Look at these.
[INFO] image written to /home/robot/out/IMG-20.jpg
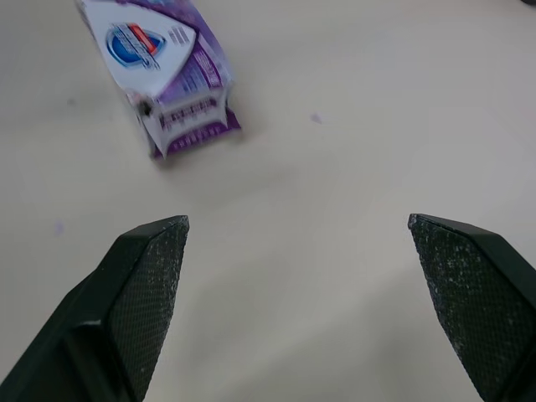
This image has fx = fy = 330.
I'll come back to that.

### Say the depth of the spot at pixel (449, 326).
3.2 in

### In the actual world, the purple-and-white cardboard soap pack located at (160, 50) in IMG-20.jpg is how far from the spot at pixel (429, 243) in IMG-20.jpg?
6.0 in

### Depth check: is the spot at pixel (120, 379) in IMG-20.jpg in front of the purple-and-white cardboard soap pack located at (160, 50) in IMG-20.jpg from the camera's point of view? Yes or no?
yes

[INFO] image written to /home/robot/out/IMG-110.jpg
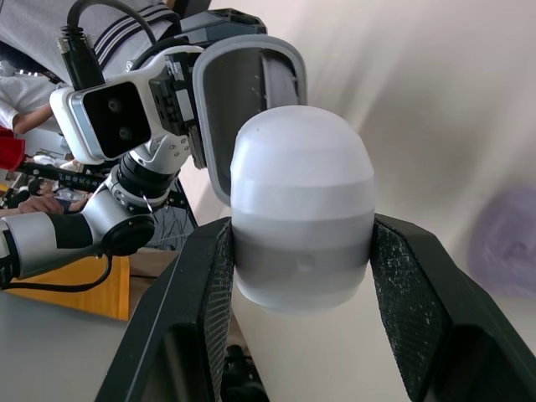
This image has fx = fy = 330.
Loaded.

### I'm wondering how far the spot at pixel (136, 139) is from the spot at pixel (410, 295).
6.8 in

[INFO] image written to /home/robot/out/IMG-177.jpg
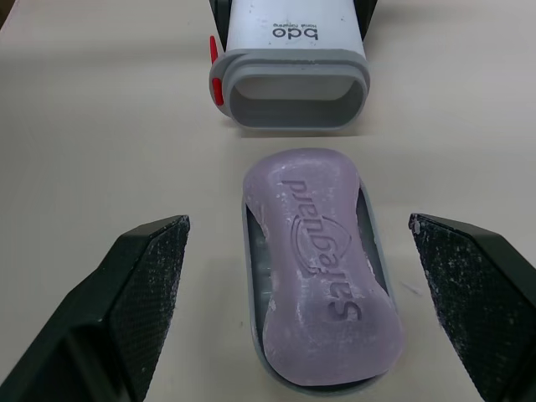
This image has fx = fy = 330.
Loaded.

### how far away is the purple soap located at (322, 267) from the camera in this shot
4.2 in

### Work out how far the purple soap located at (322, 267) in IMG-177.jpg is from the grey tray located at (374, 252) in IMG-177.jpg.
1.6 in

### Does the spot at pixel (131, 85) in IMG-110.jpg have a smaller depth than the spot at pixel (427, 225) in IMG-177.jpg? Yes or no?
no

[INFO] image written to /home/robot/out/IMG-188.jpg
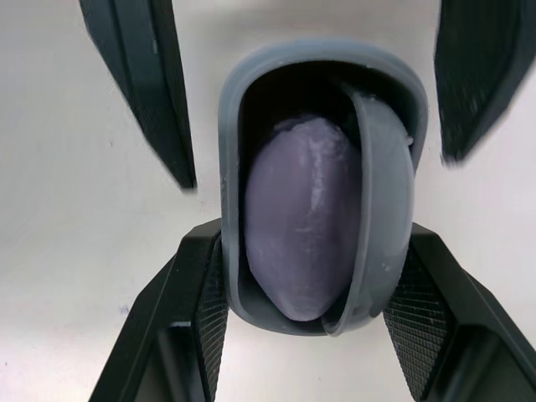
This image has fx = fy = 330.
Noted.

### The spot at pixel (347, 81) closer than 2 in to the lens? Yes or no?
no

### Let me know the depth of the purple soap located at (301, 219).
2.3 in

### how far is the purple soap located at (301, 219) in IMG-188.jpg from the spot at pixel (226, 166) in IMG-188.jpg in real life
0.7 in

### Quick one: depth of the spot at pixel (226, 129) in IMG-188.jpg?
2.5 in

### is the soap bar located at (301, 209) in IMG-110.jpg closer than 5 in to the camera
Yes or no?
yes

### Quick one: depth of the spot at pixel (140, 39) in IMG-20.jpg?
6.6 in

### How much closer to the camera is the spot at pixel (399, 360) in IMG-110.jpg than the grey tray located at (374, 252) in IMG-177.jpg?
2.3 in

